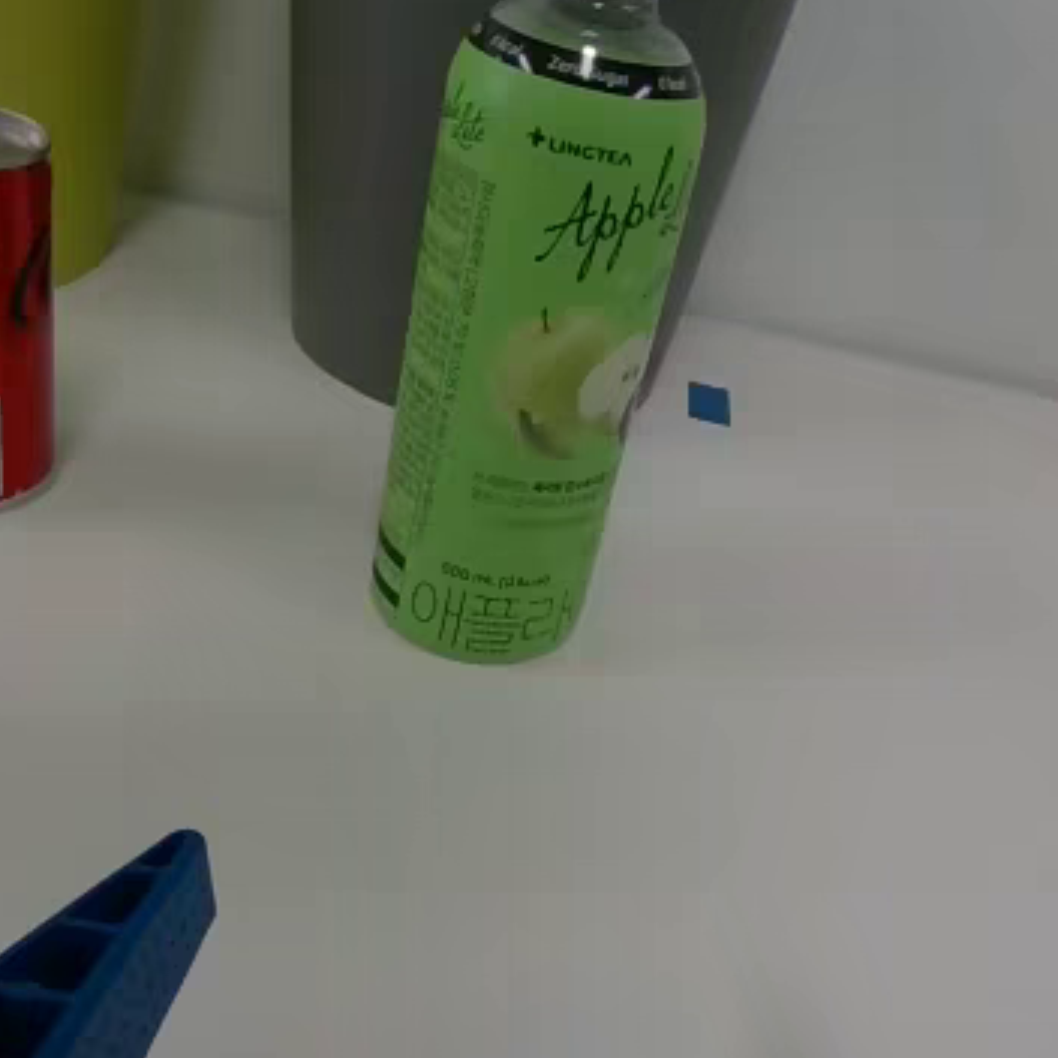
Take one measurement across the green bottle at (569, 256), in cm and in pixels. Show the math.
Real size ≈ 6.0 cm
Edges: (425, 233), (668, 273)
Apparent size = sqrt((668 - 425)^2 + (273 - 233)^2) = 246 px
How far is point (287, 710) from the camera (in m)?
0.30
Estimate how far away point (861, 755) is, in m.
0.34
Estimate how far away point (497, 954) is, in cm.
25.6
